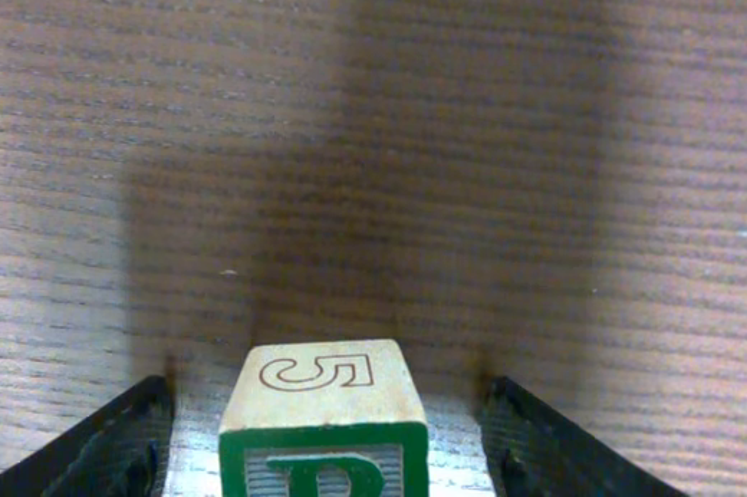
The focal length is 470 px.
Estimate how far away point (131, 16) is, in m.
0.08
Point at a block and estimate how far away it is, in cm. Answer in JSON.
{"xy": [323, 425], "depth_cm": 6.5}
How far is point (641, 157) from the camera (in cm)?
8.8
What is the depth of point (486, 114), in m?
0.09
